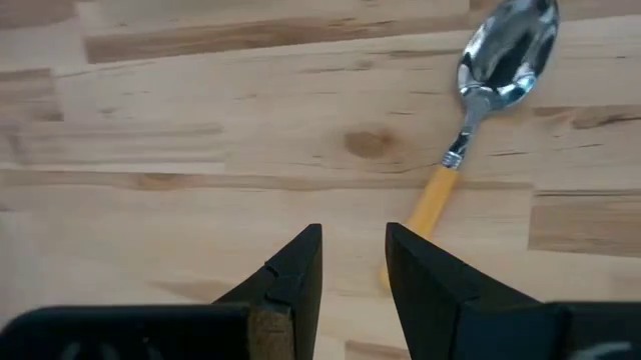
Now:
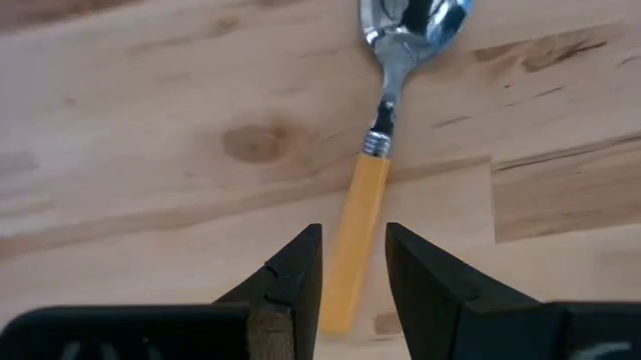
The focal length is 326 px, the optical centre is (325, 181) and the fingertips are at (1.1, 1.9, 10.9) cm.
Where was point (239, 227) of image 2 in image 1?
[341, 199]
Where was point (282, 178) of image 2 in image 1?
[380, 171]
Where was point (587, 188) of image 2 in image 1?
[610, 223]
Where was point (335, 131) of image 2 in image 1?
[424, 146]
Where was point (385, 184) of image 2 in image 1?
[451, 189]
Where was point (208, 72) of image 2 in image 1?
[345, 92]
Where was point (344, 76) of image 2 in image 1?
[437, 111]
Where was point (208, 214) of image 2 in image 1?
[322, 186]
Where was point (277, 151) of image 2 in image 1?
[381, 152]
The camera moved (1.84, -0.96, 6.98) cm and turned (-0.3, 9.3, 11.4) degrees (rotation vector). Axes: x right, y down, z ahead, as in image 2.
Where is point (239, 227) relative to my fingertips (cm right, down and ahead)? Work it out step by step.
Same point in image 1: (341, 199)
Lens distortion: small
Without the rotation = (341, 199) rotated by (0.3, -9.3, -11.4) degrees = (291, 199)
Disparity in x = 291 - 239 = 52 px
Pixels from centre = 291 - 325 = -34 px
Depth = (focal length · move right - pixels from centre · move ahead) / disparity = (326 · 1.84 - (-34) · 6.98) / 52 = (599.84 - (-237.32)) / 52 = 837.16 / 52 = 16.1 cm
Right of the camera = (x - centre x) · depth / focal length = (239 - 325) · 16.1 / 326 = -4.2 cm
Down from the camera = (y - centre y) · depth / focal length = (227 - 181) · 16.1 / 326 = 2.3 cm
Offset = (right, down, depth) - fingertips = (-4.2, 2.3, 16.1) - (1.1, 1.9, 10.9) = (-5.3, 0.4, 5.2) cm
Is that point where the fingertips would close? no
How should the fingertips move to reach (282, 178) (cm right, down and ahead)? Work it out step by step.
Same point in image 1: (380, 171)
Lens distortion: small
Without the rotation = (380, 171) rotated by (0.3, -9.3, -11.4) degrees = (324, 164)
Disparity in x = 324 - 282 = 42 px
Pixels from centre = 324 - 325 = -1 px
Depth = (focal length · move right - pixels from centre · move ahead) / disparity = (326 · 1.84 - (-1) · 6.98) / 42 = (599.84 - (-6.98)) / 42 = 606.82 / 42 = 14.4 cm
Right of the camera = (x - centre x) · depth / focal length = (282 - 325) · 14.4 / 326 = -1.9 cm
Down from the camera = (y - centre y) · depth / focal length = (178 - 181) · 14.4 / 326 = -0.1 cm
Offset = (right, down, depth) - fingertips = (-1.9, -0.1, 14.4) - (1.1, 1.9, 10.9) = (-3.0, -2.0, 3.5) cm
Is that point where the fingertips would close? no
